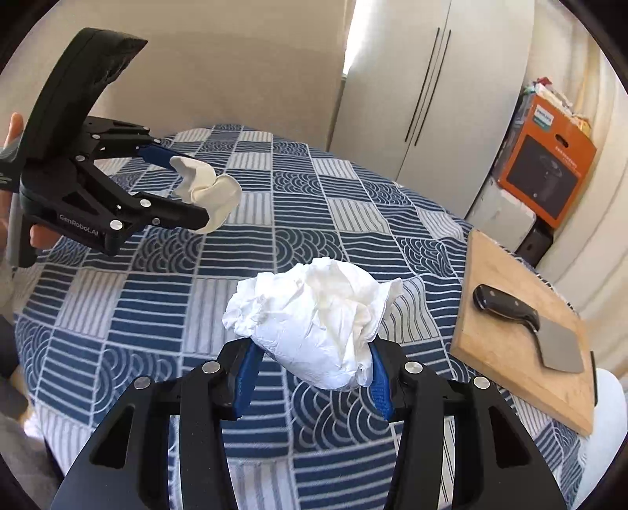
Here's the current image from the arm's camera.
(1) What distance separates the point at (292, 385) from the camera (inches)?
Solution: approximately 6.0 in
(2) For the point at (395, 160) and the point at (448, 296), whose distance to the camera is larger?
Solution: the point at (395, 160)
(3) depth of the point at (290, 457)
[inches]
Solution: approximately 4.5 in
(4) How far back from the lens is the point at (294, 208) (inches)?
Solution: approximately 11.8 in
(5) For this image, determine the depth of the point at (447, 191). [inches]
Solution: approximately 48.5 in
